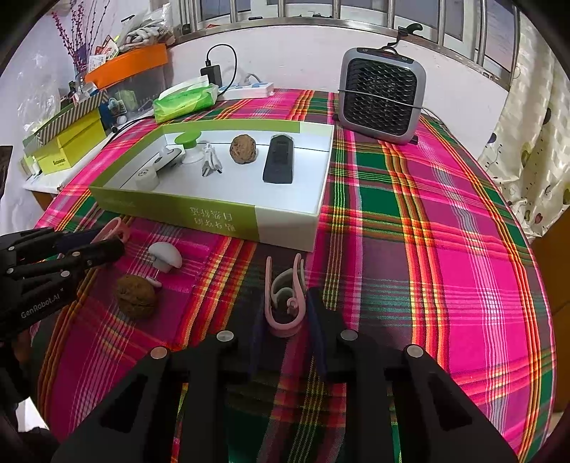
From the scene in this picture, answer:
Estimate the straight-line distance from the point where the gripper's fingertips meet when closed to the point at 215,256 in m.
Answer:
0.059

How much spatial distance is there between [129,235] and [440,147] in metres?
0.449

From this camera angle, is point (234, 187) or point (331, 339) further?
point (234, 187)

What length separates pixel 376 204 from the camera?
18.1cm

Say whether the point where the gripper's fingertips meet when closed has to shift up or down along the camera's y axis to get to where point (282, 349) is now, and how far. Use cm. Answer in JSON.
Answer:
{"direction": "down", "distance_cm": 2.4}

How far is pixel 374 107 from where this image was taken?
0.767ft

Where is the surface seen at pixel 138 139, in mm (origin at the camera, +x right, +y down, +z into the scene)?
(-278, -191, 319)

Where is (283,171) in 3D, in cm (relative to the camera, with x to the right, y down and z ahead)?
(-0.1, -5.9, 18.7)

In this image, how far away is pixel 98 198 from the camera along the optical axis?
0.561 ft

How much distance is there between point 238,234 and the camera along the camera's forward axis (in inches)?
6.02

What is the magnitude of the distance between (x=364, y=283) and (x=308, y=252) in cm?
4.4

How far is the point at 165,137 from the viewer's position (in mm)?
263

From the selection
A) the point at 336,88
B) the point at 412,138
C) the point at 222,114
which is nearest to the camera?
the point at 412,138

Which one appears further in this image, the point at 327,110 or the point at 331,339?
the point at 327,110

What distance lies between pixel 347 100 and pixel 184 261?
10.98 inches

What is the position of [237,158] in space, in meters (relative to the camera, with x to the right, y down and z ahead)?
(-0.048, -0.083, 0.212)

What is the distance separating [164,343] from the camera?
10.8 cm

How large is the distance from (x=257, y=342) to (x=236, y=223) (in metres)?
0.083

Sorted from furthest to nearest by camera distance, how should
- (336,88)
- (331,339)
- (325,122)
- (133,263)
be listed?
(336,88)
(325,122)
(133,263)
(331,339)

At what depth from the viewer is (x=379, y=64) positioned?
0.189 m

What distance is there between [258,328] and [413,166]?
25.3 centimetres

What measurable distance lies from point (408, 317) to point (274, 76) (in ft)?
2.039

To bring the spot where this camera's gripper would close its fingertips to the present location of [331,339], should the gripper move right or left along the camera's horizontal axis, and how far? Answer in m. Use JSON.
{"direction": "right", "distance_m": 0.017}

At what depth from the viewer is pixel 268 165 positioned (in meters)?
0.187

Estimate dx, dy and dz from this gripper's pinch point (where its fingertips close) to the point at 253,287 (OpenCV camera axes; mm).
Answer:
(-20, -6, 5)

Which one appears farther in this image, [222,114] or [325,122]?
[222,114]

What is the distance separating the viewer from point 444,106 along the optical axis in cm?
39.2
